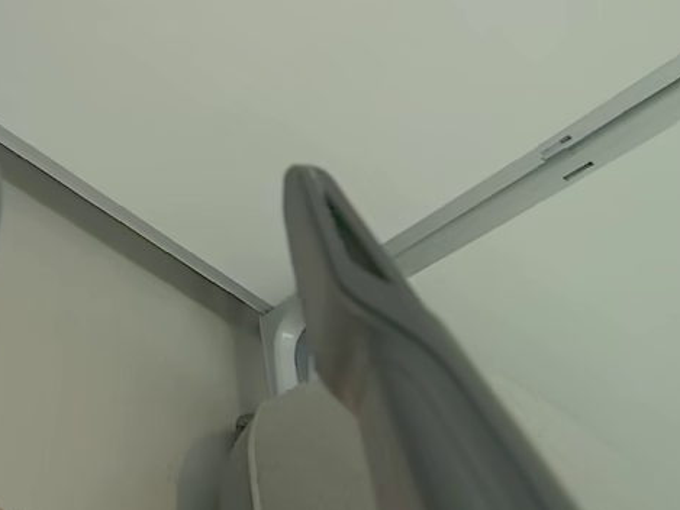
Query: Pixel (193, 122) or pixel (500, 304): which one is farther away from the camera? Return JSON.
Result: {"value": "pixel (500, 304)"}
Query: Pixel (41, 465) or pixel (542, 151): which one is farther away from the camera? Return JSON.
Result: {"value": "pixel (542, 151)"}
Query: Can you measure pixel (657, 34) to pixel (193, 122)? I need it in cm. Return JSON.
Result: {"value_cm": 48.6}
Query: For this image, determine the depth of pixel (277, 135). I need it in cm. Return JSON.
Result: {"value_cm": 82.0}
